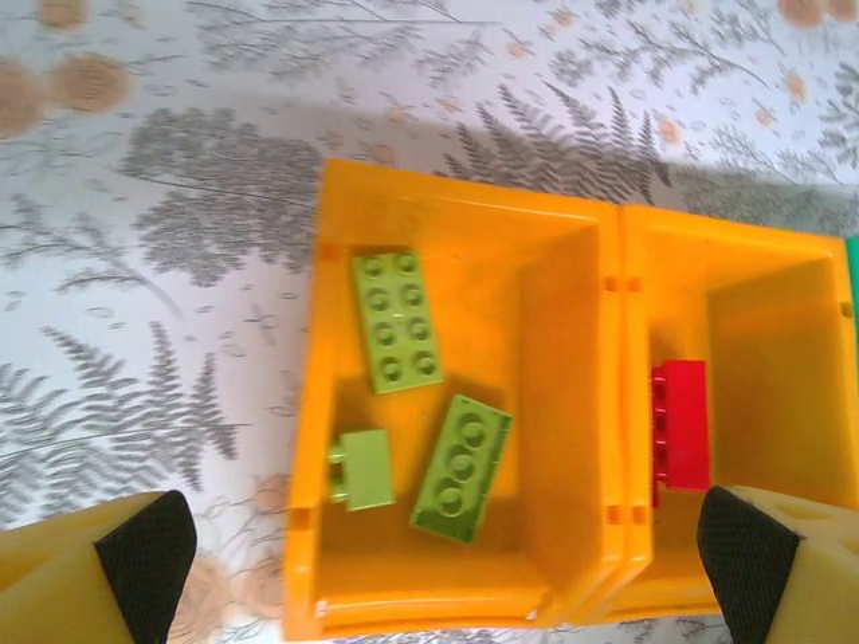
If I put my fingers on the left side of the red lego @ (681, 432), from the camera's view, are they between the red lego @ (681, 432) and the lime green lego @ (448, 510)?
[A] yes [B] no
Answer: A
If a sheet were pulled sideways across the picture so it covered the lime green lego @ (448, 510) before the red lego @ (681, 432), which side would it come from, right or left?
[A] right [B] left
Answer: B
